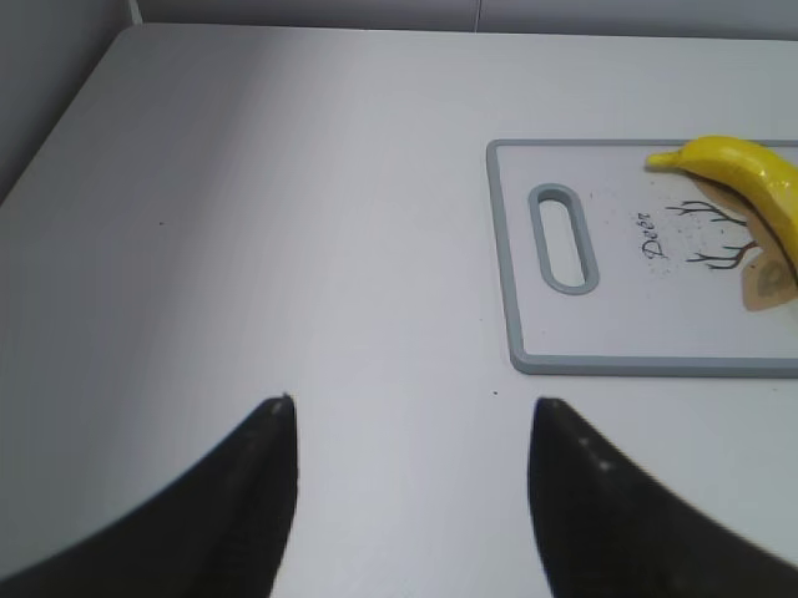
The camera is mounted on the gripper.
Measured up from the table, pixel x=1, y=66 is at 0.06 metres.
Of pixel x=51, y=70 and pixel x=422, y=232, pixel x=422, y=232 is lower.
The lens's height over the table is 0.33 metres.
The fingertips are 0.22 metres off the table.
